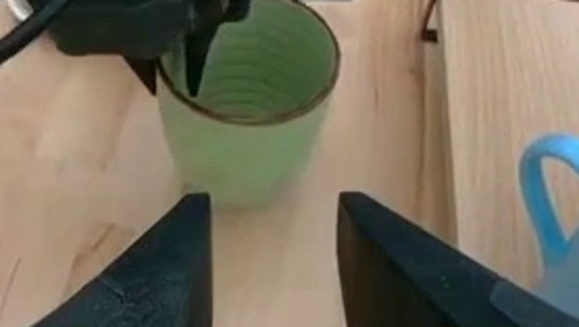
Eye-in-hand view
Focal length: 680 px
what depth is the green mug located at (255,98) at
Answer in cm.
37.3 cm.
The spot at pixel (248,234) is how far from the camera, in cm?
It's roughly 38.3 cm from the lens.
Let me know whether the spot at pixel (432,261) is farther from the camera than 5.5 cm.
Yes
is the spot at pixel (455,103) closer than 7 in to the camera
No
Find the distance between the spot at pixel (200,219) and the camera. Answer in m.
Somewhere near 0.096 m.
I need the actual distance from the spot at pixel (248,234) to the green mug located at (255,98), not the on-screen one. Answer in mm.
It's about 75 mm.
